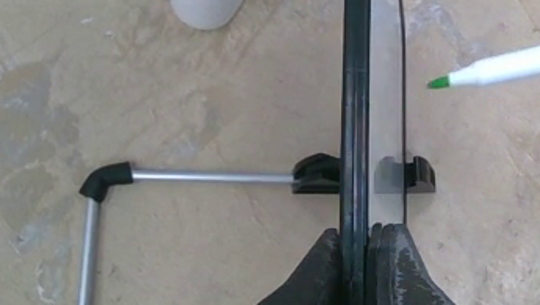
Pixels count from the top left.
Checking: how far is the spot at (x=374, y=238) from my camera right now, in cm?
Roughly 12.8 cm
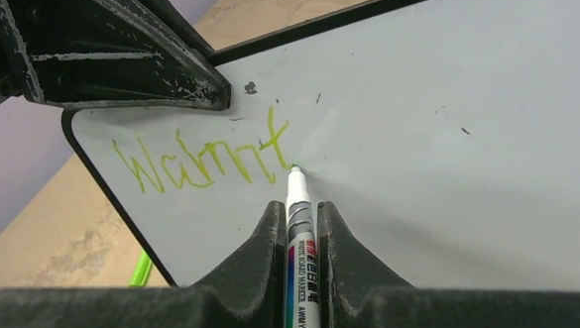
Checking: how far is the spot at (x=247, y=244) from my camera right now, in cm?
Roughly 11.3 cm
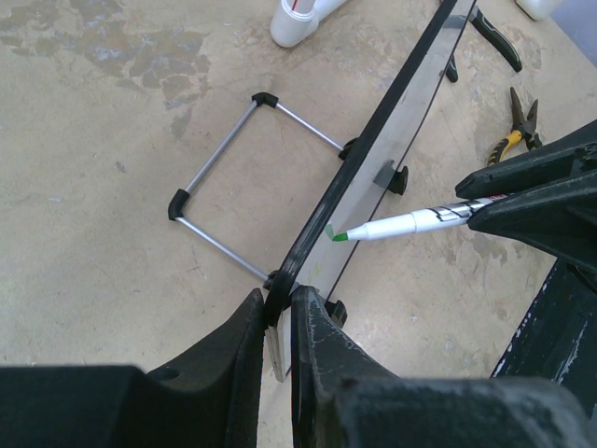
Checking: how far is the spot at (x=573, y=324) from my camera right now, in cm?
Roughly 42.3 cm
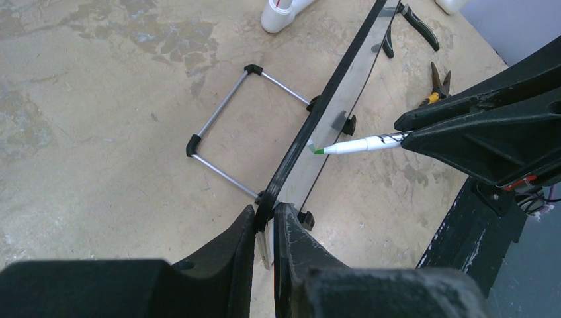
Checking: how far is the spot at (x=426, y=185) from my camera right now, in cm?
Roughly 43.0 cm
